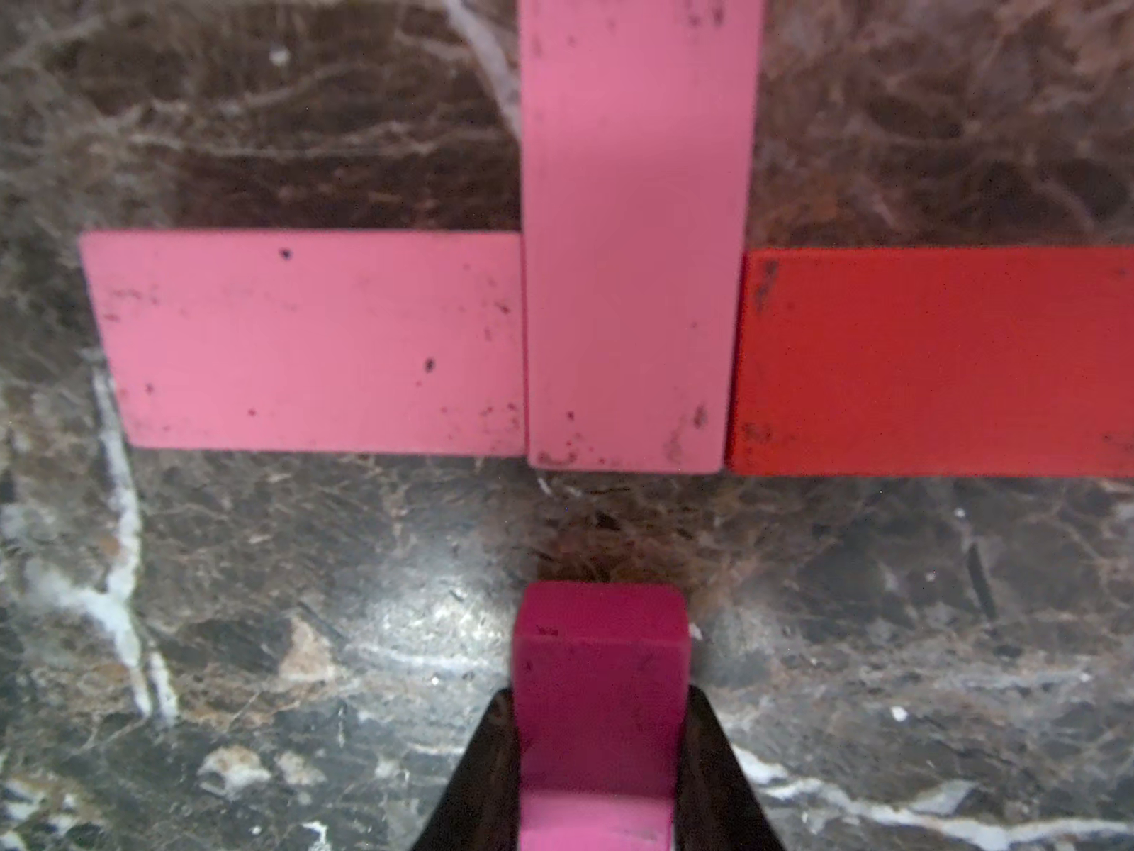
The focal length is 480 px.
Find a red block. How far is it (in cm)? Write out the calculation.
Location: (970, 360)
Edge pixels: (974, 476), (975, 249)
Size in pixels = √((975 - 974)² + (476 - 249)²) = 227 px
Real size ≈ 2.9 cm
Distance = focal length × real size / size in pixels = 480 × 2.9 / 227 = 6.1 cm
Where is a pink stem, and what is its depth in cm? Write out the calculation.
Location: (635, 243)
Edge pixels: (522, 236), (745, 236)
Size in pixels = 745 - 522 = 223 px
Real size ≈ 2.9 cm
Distance = focal length × real size / size in pixels = 480 × 2.9 / 223 = 6.2 cm
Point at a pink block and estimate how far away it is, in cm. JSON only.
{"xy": [307, 339], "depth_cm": 6.7}
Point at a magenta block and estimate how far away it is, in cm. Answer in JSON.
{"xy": [598, 647], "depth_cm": 7.7}
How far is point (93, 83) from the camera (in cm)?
7.2
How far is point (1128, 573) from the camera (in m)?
0.089
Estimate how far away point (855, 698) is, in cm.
9.7
